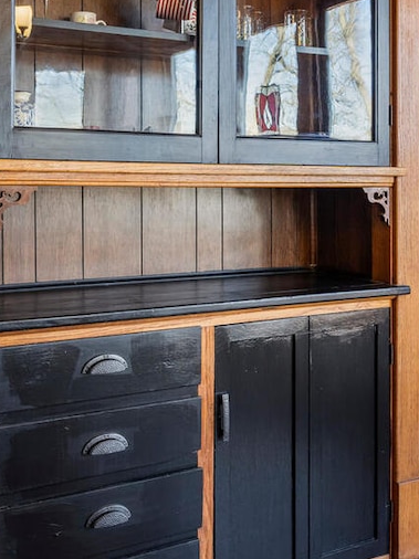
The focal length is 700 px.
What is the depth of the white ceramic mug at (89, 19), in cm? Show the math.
Edges: (70, 17), (106, 22)
Actual size ≈ 9.4 cm
Size in the image = √((106 - 70)² + (22 - 17)²) = 36 px
Depth = focal length × actual size / size in the image = 700 × 9.4 / 36 = 182.8 cm
